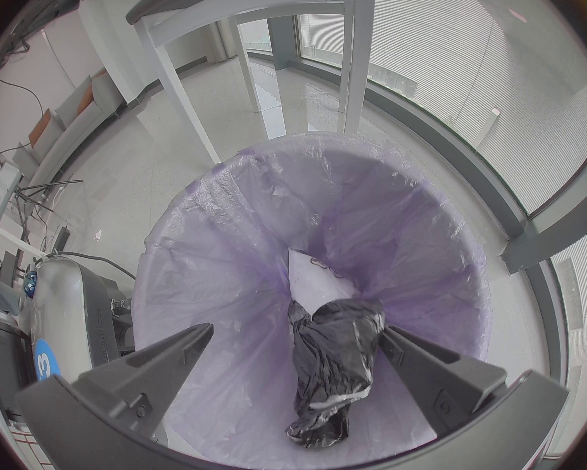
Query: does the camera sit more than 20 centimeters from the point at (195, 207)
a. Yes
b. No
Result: b.
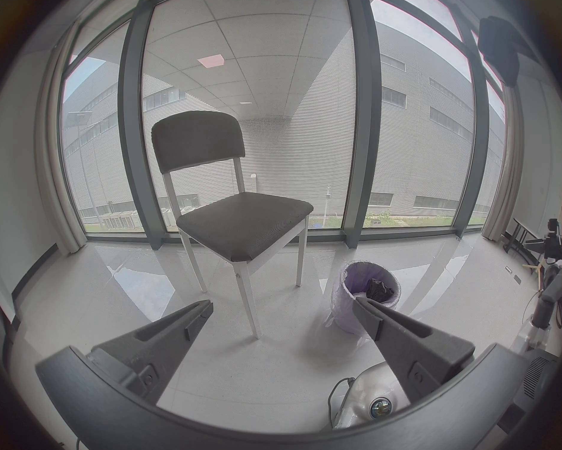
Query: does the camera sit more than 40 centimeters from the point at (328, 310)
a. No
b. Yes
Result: b.
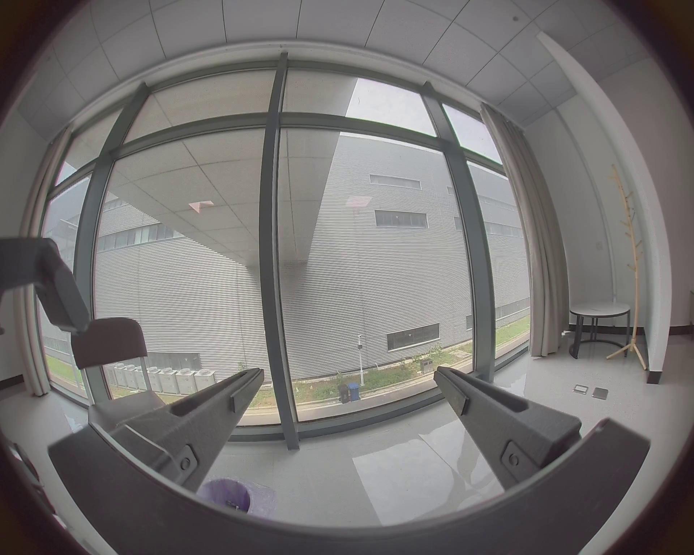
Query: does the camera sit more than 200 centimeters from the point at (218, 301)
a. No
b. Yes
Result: a.
